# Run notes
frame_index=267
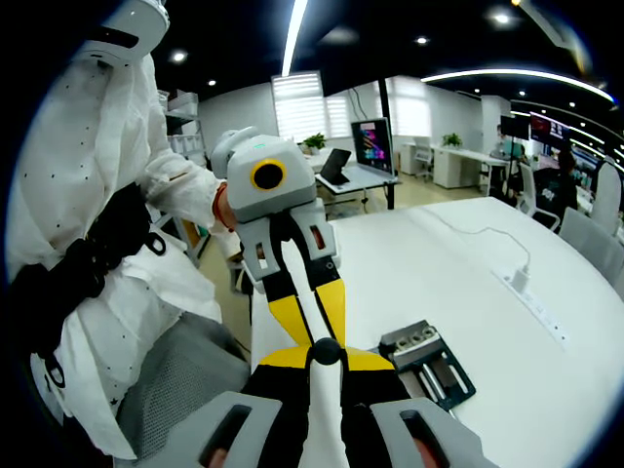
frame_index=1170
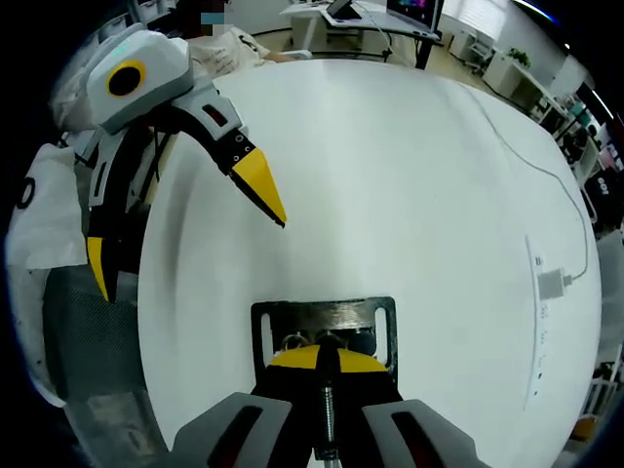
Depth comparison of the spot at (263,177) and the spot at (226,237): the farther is the spot at (226,237).
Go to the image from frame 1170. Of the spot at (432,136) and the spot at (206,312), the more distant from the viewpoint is the spot at (432,136).
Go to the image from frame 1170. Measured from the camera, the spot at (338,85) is 29 centimetres away.
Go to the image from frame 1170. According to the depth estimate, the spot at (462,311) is 18 centimetres from the camera.
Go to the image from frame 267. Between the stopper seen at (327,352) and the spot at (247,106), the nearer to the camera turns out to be the stopper seen at (327,352).
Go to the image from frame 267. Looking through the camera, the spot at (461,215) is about 66 centimetres away.
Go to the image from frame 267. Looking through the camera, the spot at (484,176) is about 289 centimetres away.
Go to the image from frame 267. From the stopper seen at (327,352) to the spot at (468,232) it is 66 centimetres.
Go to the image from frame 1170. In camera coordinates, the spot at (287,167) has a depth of 23 centimetres.
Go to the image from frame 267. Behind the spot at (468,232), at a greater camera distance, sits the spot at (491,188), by 194 centimetres.
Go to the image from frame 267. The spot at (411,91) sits 347 centimetres from the camera.
